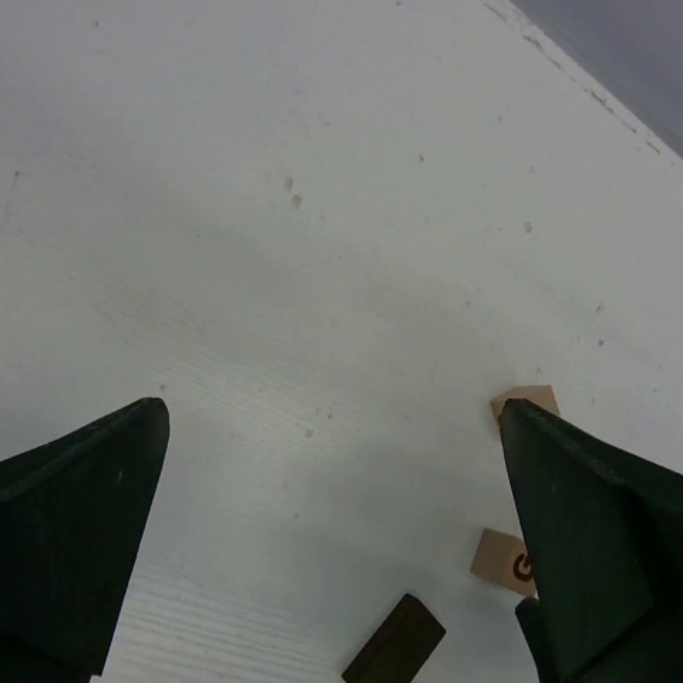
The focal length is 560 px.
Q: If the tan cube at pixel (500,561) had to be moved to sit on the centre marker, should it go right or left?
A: left
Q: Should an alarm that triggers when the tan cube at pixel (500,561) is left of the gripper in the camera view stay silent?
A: yes
